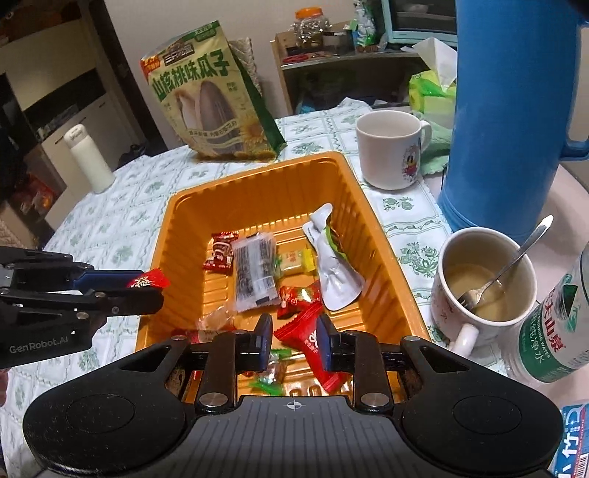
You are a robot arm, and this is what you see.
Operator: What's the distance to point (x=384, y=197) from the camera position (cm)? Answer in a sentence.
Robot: It's about 32.5 centimetres away.
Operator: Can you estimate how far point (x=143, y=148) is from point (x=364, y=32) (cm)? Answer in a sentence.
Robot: They're about 268.0 centimetres apart.
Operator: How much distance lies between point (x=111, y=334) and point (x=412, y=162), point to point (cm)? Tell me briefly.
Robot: Approximately 42.4 centimetres.
